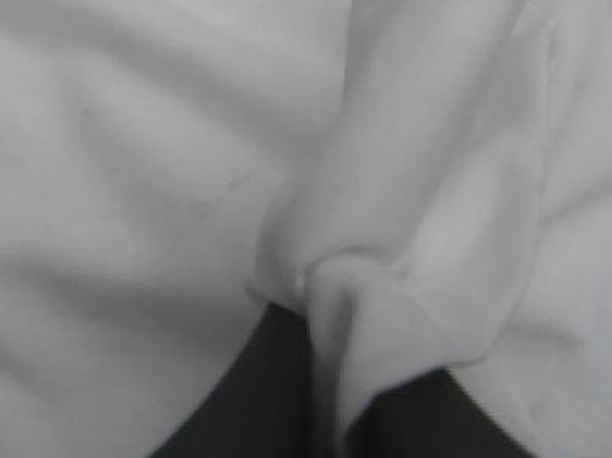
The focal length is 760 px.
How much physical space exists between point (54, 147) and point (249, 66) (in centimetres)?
5.9

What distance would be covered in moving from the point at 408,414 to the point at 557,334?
4.15 inches

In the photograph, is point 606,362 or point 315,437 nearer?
point 315,437

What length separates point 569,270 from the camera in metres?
0.178

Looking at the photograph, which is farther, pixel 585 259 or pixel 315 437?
pixel 585 259

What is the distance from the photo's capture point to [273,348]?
0.326 ft

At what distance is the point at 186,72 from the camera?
202 mm

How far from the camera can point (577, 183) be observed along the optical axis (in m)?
0.179

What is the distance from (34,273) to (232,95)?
0.070 m

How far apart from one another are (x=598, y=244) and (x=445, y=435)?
0.380 feet

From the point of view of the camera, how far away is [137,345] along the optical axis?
203 millimetres

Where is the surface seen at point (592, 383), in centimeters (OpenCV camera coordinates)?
(6.6, 3.5, 18.0)

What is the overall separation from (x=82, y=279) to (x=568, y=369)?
0.403 feet

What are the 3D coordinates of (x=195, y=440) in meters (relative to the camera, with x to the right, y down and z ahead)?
(-0.011, 0.021, 0.080)

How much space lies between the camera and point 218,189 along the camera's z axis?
0.200m

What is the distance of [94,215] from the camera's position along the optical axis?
20.5 centimetres

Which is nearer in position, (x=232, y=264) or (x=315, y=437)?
(x=315, y=437)

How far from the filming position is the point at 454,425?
3.24 inches

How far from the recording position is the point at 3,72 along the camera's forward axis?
0.216 meters

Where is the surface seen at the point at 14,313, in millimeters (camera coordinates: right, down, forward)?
(-77, 22, 207)

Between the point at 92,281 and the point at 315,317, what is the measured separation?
113 mm
